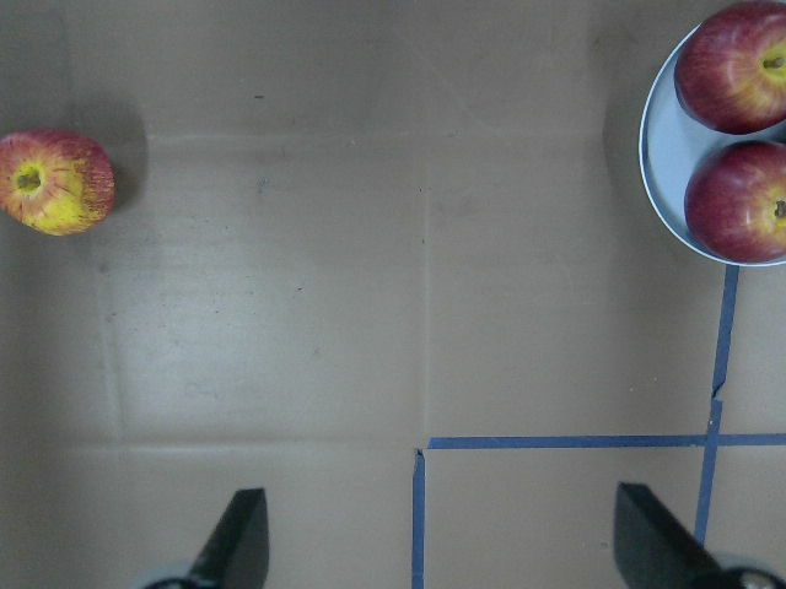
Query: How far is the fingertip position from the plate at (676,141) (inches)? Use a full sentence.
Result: Measured from the fingertips, the plate at (676,141) is 13.7 in away.
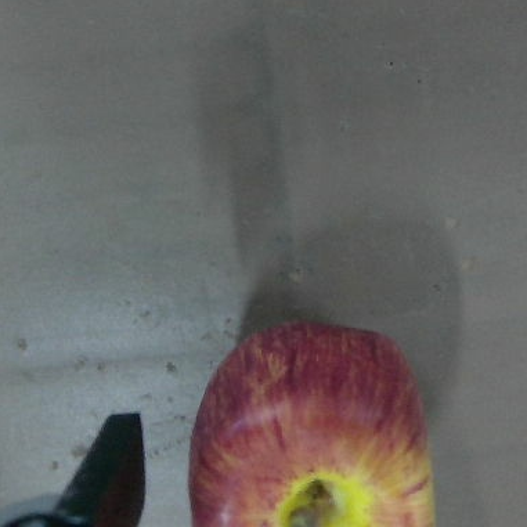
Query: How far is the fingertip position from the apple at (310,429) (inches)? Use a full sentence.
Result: Measured from the fingertips, the apple at (310,429) is 0.9 in away.
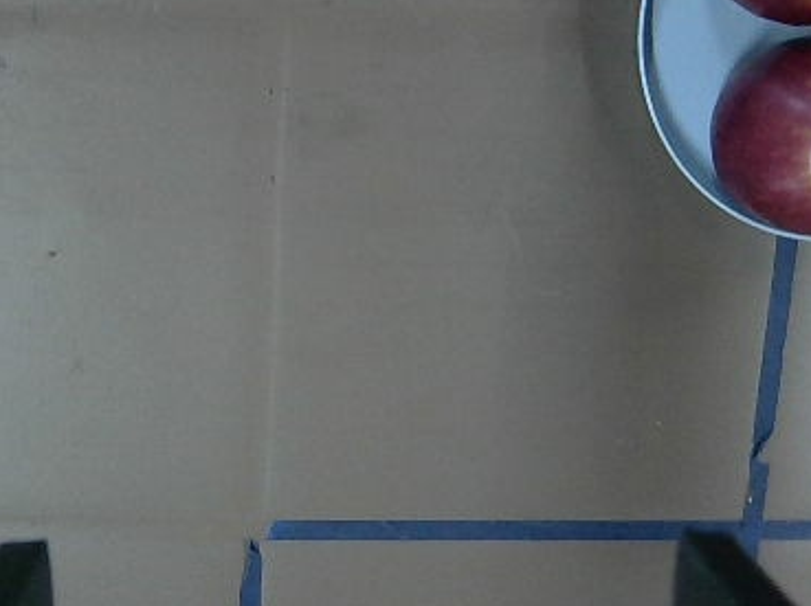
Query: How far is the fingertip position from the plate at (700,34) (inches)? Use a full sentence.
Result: Measured from the fingertips, the plate at (700,34) is 13.6 in away.
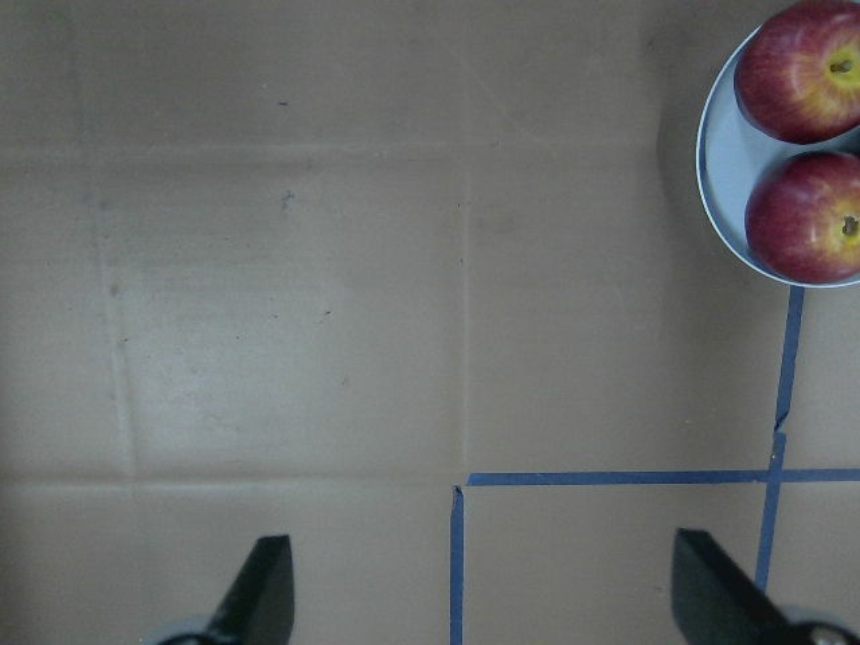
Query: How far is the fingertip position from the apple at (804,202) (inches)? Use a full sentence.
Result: Measured from the fingertips, the apple at (804,202) is 12.2 in away.
